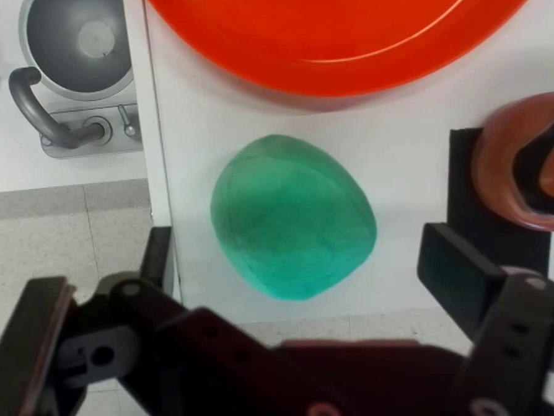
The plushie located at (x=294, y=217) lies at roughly 0.16m from the camera.
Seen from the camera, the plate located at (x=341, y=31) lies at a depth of 0.20m.
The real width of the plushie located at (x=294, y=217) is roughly 0.06m.
